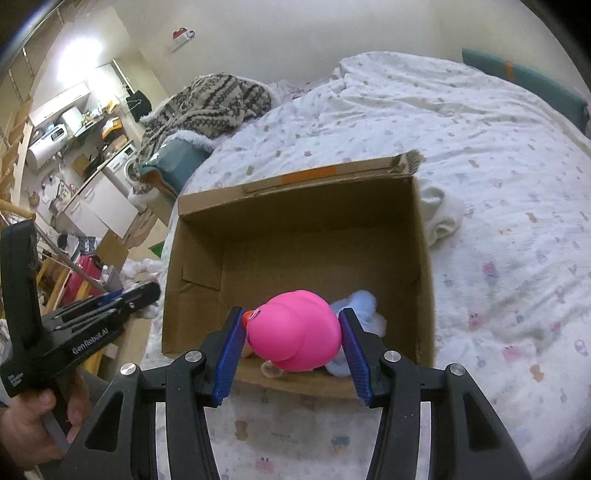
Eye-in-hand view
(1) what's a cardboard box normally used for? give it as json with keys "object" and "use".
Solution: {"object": "cardboard box", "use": "storing or shipping things"}
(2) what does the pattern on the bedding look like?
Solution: it's white with small scattered prints in soft colors like pink, blue and tan.
(3) How distant is the spot near (443, 214) from the pink rubber toy near (296, 329)?
Solution: 25.4 centimetres.
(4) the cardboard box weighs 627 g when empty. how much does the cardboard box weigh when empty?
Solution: 627 g
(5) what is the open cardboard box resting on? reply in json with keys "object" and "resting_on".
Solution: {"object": "cardboard box", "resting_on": "bed"}
